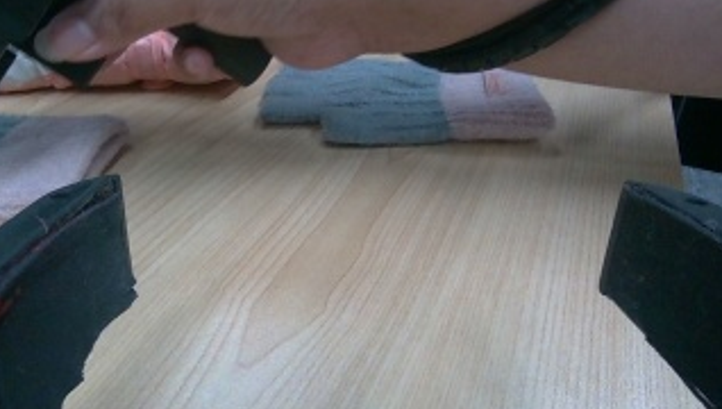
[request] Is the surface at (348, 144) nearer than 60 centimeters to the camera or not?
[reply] yes
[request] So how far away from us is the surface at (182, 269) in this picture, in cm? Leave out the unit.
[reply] 18.0
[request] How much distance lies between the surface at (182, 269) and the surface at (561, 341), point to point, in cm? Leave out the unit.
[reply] 13.2
